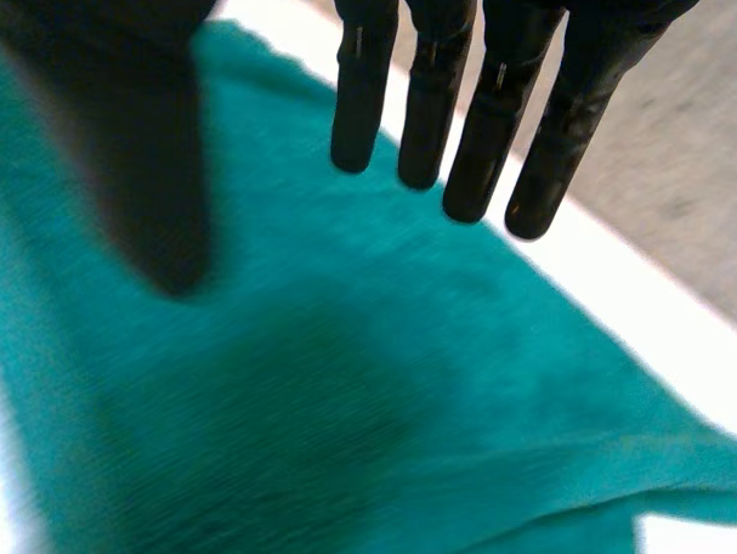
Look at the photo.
**Question:** Which has the lower depth value, the spot at (668, 118) or the spot at (680, 371)?
**Answer:** spot at (680, 371)

**Question:** The spot at (567, 239) further away than the spot at (410, 44)? Return a boolean.
**Answer:** false

**Question:** Report the depth value at the spot at (664, 312). In meters, please.
**Answer:** 0.562

**Question:** Say how far the spot at (664, 312) is from the spot at (680, 371). In meters, please.
**Answer:** 0.083

**Question:** How far from the camera would you say the spot at (729, 112) is, in meters?
**Answer:** 0.555

**Question:** From where this photo was taken, how far away is the spot at (719, 5), in meters?
**Answer:** 0.540

**Question:** Checking: how far is the spot at (410, 44) from the spot at (668, 118), in meters?
**Answer:** 0.400

